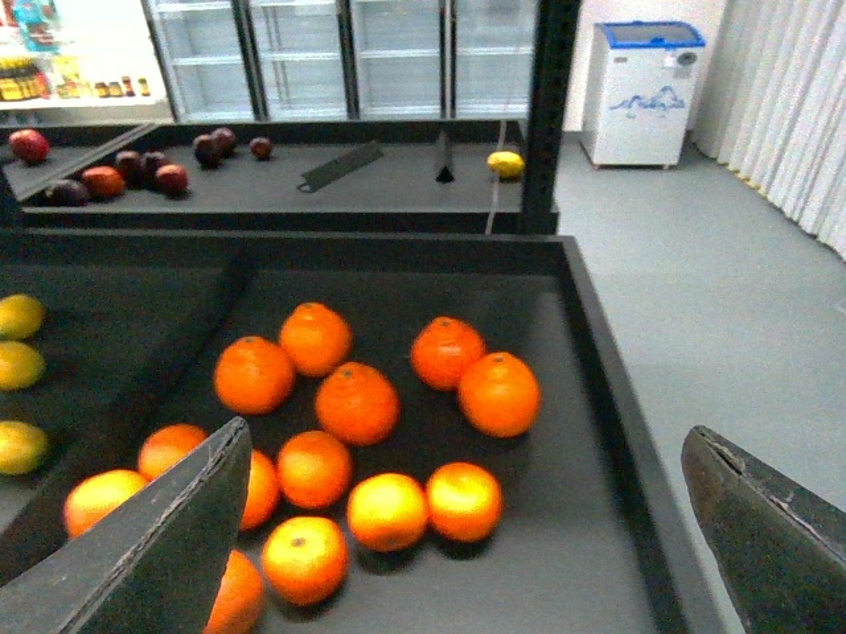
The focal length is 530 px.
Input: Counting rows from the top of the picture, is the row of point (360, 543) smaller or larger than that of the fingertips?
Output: Larger.
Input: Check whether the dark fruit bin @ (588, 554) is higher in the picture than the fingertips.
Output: No.
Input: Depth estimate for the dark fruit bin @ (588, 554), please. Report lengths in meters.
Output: 0.471 m.
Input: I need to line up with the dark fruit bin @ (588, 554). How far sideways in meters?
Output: Right by 0.140 m.
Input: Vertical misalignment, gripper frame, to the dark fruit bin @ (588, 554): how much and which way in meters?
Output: Down by 0.346 m.
